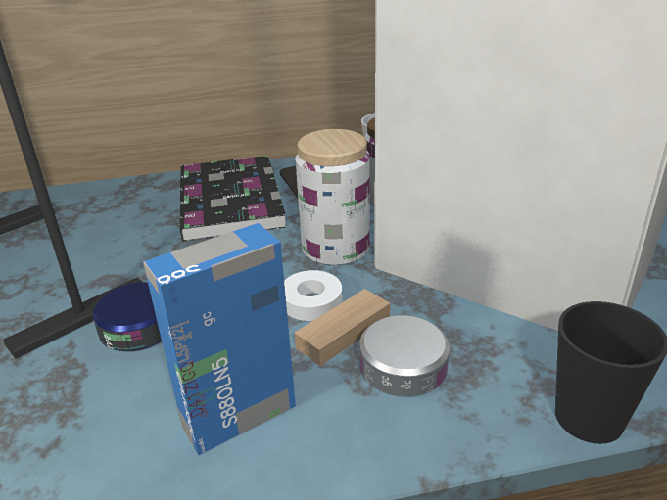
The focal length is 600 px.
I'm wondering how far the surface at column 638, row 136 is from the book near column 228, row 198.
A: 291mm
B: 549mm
B
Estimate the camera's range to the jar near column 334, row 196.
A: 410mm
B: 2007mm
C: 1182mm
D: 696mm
D
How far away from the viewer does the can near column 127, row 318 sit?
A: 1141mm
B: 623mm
B
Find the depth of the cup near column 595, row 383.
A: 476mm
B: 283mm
A
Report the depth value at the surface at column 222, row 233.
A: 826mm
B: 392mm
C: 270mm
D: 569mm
A
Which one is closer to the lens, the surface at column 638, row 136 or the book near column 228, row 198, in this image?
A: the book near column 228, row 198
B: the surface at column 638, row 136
B
